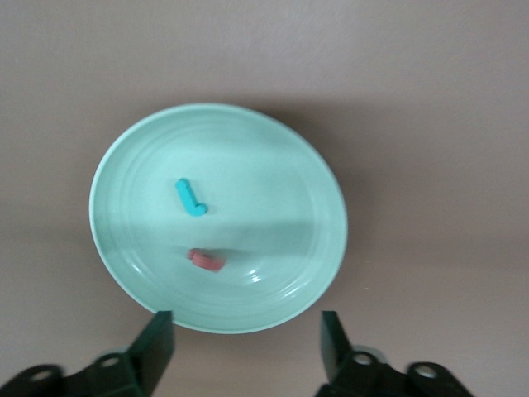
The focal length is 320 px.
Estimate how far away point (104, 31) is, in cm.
21.6
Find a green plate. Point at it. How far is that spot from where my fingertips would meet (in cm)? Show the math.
Where the fingertips would meet: pixel (246, 323), depth ≈ 16.4 cm
Green plate: pixel (314, 199), depth ≈ 24.4 cm
Forward = object depth − fingertip depth = 24.4 − 16.4 = 8.0 cm
Right of the fingertips ≈ 4.6 cm
Down from the fingertips ≈ -6.4 cm
Straight-line distance = √(forward² + right² + down²) = √(8.0² + 4.6² + (-6.4)²) = 11.2 cm
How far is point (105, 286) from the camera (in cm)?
30.2
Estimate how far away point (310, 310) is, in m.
0.302
